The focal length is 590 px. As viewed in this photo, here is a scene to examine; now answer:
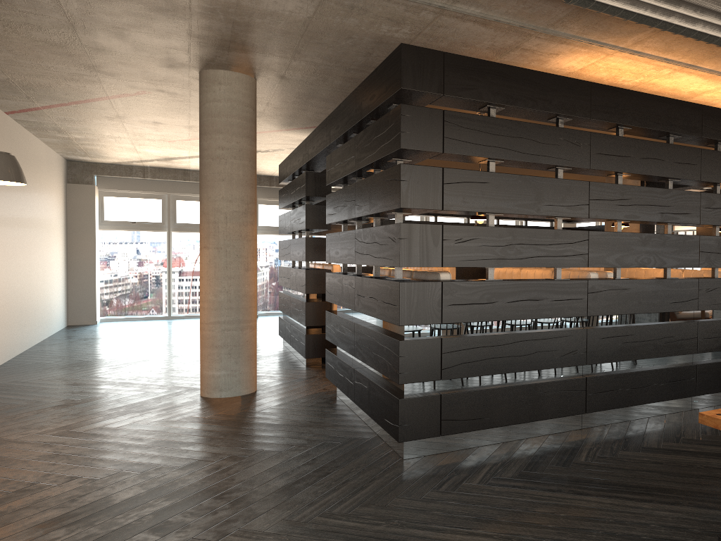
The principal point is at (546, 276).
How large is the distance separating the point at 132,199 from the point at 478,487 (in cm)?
1206

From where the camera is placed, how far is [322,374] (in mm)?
6748

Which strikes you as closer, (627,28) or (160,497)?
(160,497)

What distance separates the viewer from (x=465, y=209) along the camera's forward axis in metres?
4.05

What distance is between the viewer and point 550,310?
4437 mm

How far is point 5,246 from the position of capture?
729 centimetres

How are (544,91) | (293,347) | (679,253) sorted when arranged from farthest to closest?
(293,347), (679,253), (544,91)

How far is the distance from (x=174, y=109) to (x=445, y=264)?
17.1ft

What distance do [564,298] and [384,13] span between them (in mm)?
2448

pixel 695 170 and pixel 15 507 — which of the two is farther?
pixel 695 170

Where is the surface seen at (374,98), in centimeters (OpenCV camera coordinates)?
(-127, -131, 432)

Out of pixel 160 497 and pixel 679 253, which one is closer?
pixel 160 497

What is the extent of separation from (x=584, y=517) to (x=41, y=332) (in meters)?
9.98

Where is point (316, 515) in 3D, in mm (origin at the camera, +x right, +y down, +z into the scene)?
(-1204, 1255, 3080)

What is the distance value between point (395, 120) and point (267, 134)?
5.55 metres

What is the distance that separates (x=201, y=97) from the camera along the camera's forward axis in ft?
18.2

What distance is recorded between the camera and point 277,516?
10.0 ft

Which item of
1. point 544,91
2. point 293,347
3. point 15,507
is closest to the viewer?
point 15,507

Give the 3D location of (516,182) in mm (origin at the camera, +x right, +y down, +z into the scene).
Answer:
(-219, -684, 4252)

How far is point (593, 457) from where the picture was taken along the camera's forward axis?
13.2 ft

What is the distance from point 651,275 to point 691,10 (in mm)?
3881

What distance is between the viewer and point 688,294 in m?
5.19

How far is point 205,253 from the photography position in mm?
5566
